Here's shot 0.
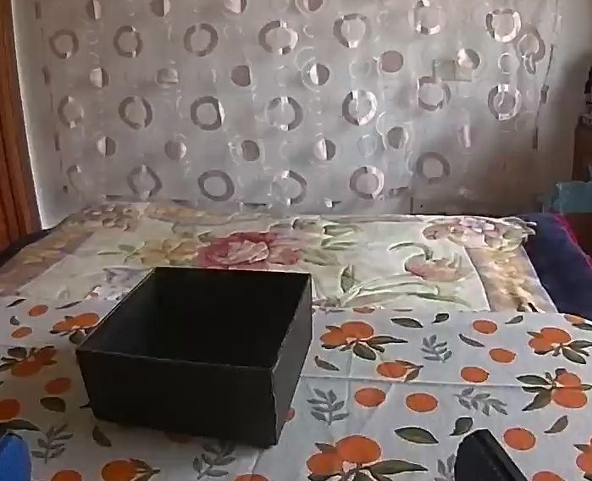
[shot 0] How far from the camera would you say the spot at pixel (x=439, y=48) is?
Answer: 199 cm
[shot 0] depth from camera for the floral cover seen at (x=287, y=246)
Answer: 132 cm
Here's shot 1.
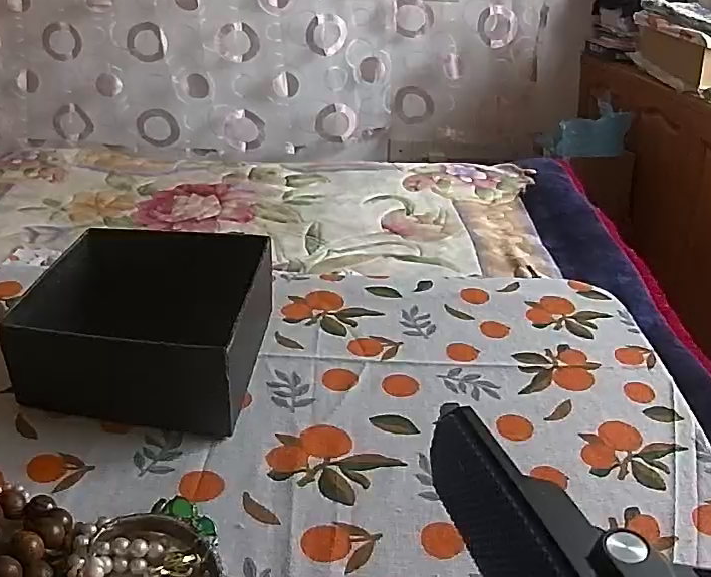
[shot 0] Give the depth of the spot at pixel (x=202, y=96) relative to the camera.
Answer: 214 cm
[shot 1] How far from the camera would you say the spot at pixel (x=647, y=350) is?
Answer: 39 cm
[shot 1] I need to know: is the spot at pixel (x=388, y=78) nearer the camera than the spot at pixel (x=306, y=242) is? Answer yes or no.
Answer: no
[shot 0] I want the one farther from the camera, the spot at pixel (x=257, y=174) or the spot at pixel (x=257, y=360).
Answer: the spot at pixel (x=257, y=174)
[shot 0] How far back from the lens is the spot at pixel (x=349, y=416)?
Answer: 32 cm
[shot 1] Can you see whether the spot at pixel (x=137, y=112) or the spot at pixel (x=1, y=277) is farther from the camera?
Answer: the spot at pixel (x=137, y=112)
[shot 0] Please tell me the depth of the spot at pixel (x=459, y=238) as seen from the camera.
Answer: 134 cm
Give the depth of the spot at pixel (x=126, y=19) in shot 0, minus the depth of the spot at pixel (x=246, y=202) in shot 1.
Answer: 76 cm
